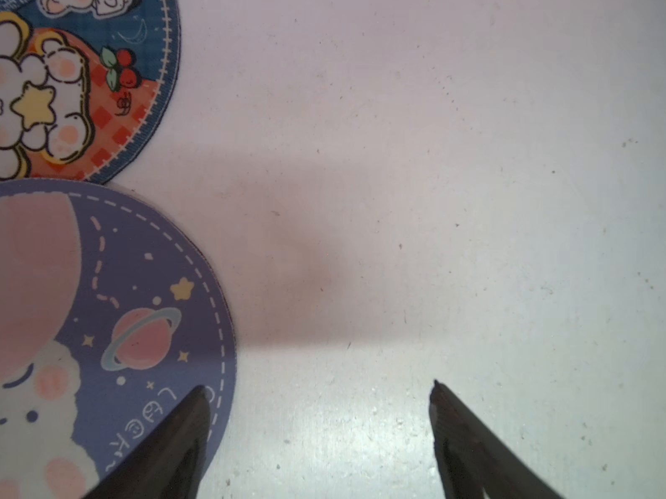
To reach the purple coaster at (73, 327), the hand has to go left.
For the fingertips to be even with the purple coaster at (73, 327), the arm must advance 0.05 metres.
